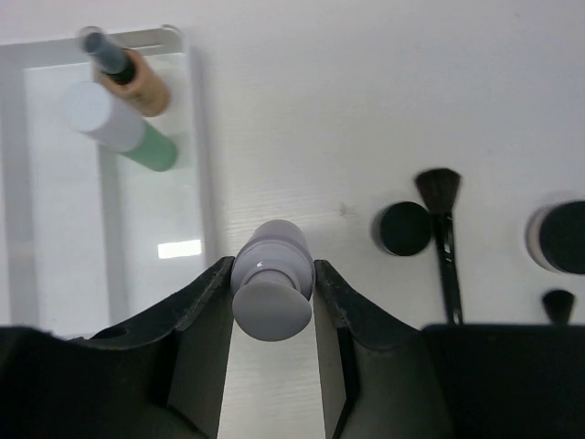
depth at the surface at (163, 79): 323mm
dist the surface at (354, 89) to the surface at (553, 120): 182mm
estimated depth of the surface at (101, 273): 312mm
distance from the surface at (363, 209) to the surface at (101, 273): 238mm
